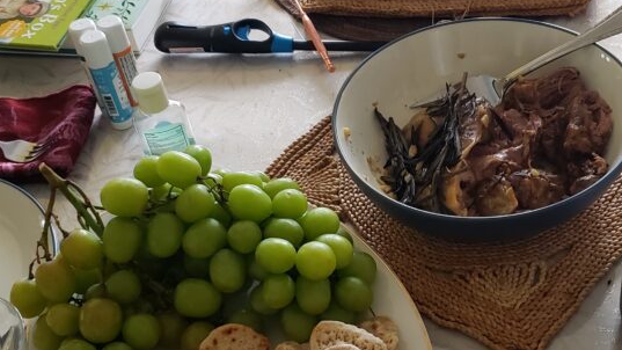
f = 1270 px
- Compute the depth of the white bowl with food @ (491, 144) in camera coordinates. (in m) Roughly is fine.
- 0.92 meters.
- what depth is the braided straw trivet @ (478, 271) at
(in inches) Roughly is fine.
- 35 inches.
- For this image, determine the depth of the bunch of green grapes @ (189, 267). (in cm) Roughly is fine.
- 85 centimeters.
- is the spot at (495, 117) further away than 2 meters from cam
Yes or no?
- No.
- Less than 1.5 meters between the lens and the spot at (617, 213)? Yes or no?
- Yes.
